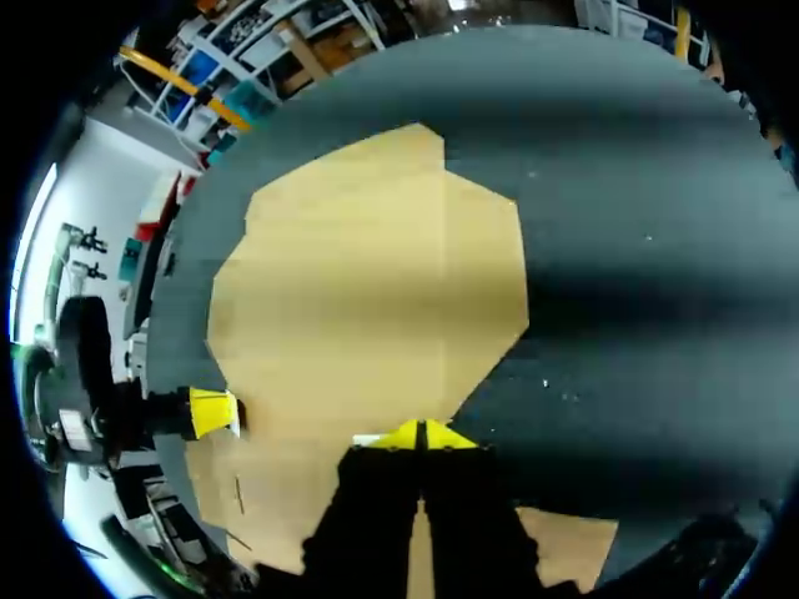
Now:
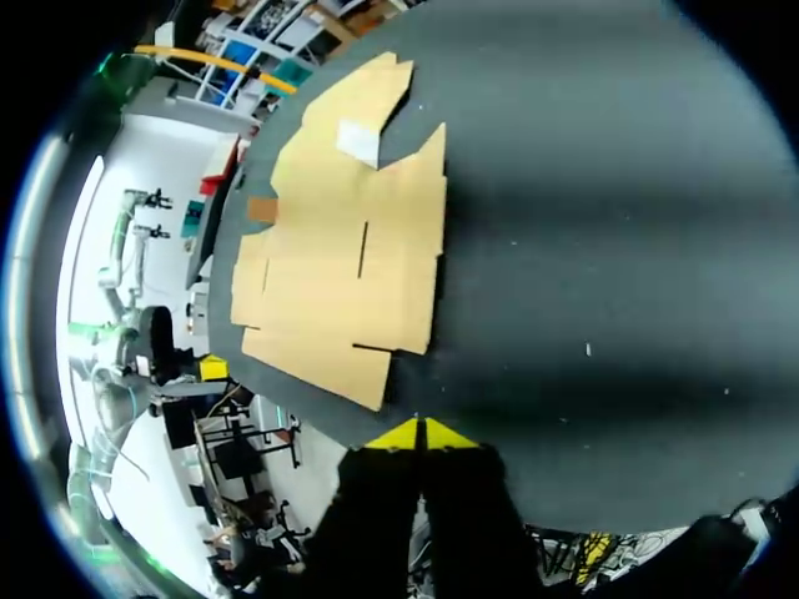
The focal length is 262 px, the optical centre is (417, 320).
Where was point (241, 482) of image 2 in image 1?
[198, 544]
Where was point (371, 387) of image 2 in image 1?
out of view
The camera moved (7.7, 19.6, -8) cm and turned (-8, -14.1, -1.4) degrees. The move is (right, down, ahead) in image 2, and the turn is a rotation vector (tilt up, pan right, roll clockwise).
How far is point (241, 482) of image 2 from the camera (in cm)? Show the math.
Match in image 1: (198, 544)
Lens distortion: too large to triangulate
Depth by eye ≈ 234.4 cm
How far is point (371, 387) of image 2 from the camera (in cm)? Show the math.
Match in image 1: out of view, so can't triangulate
Depth by eye ≈ 17.1 cm
